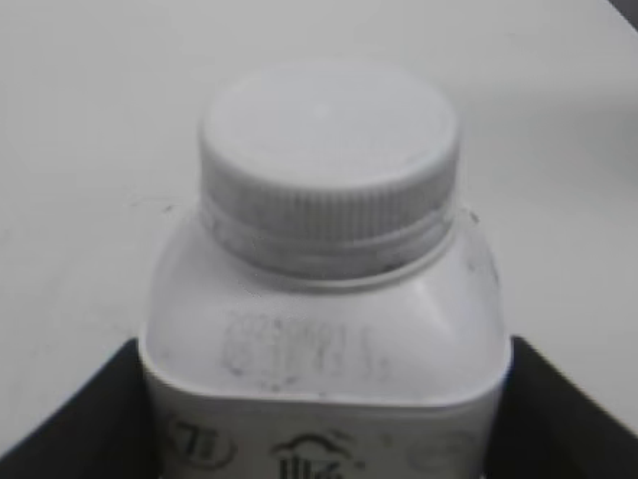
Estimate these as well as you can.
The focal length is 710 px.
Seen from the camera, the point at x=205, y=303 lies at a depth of 4.0 inches.
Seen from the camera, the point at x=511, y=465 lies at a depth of 4.2 inches.
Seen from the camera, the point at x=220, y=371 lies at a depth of 3.9 inches.
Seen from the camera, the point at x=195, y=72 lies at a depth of 16.2 inches.
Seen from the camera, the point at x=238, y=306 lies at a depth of 4.0 inches.
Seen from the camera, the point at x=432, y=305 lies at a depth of 4.1 inches.
